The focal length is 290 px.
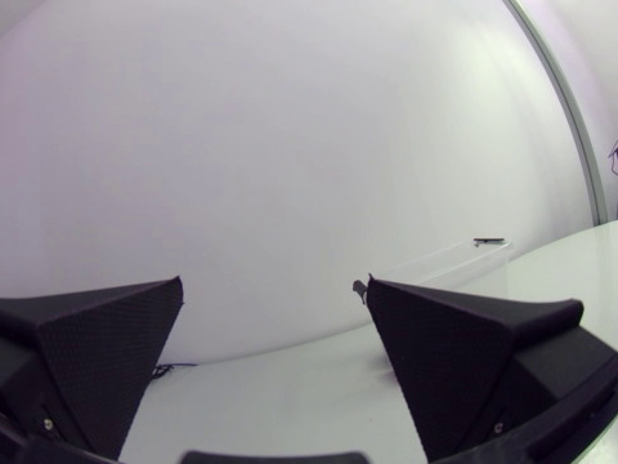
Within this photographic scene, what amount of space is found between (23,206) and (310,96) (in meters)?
1.118

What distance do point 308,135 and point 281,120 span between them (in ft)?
0.295

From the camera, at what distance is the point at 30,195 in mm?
697

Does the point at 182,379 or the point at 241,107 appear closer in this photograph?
the point at 182,379

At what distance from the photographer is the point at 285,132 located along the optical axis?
791mm

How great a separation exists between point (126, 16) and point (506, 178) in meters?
1.544

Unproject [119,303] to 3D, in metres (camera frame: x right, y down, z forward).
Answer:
(-0.047, 0.019, 0.061)

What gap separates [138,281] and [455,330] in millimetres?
881

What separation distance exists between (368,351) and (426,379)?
60.4cm

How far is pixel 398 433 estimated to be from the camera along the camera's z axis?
1.020ft

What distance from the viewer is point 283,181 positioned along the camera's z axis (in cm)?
79.3

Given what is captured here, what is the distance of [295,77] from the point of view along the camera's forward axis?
79.1 cm

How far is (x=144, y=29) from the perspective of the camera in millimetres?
730

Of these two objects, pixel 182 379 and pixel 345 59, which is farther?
pixel 345 59

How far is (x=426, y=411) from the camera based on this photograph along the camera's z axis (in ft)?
0.227

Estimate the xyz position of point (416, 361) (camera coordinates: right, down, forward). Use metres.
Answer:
(0.032, 0.038, 0.076)

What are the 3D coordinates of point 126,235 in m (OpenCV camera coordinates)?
(-0.536, 0.018, 0.745)

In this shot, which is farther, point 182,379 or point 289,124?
point 289,124

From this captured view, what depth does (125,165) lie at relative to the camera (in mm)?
740

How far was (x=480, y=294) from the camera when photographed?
0.425 metres

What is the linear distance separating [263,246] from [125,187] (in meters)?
0.456
